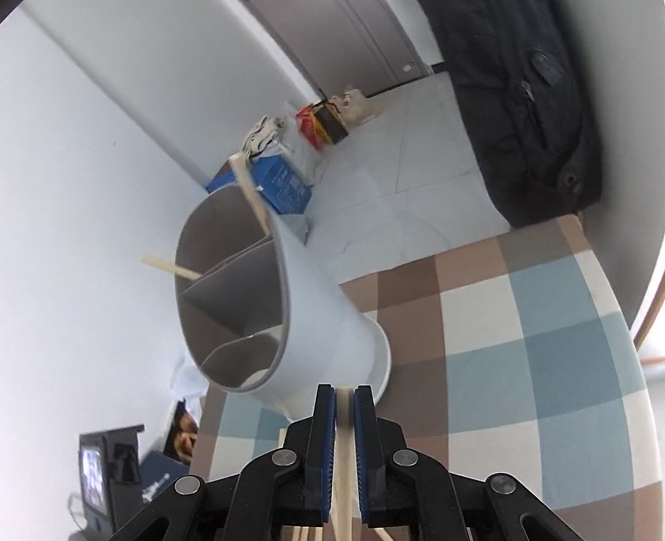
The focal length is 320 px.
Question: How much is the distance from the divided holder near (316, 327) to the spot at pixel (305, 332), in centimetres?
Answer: 1.0 centimetres

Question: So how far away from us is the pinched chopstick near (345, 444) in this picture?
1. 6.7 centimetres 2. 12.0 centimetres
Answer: 2.

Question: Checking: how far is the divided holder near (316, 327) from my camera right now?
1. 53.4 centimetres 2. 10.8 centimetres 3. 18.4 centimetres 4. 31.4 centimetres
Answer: 3.

